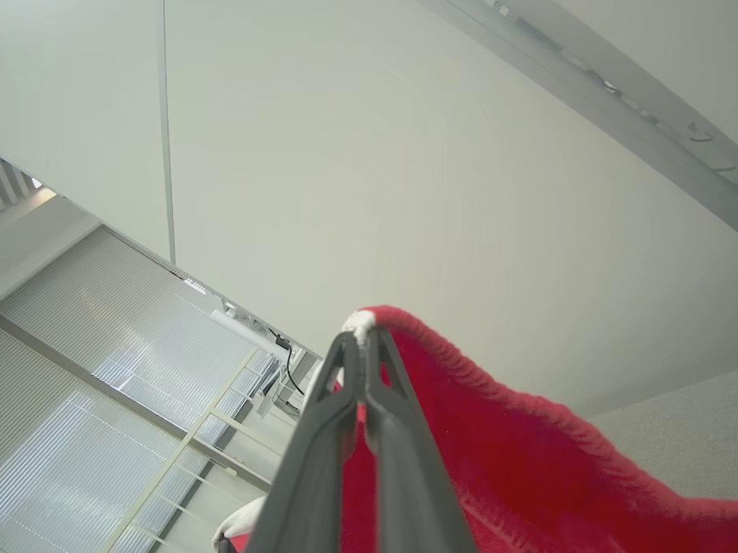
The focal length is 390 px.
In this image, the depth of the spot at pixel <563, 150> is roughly 0.540 meters.
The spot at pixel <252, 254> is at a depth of 1.022 meters.
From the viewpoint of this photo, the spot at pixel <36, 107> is 0.963 meters away.
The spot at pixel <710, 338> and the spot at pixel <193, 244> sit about 1.191 meters from each other.
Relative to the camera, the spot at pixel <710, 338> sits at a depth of 0.619 meters.
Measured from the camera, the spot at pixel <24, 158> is 1.151 meters away.
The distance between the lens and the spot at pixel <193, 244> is 1.122 meters.
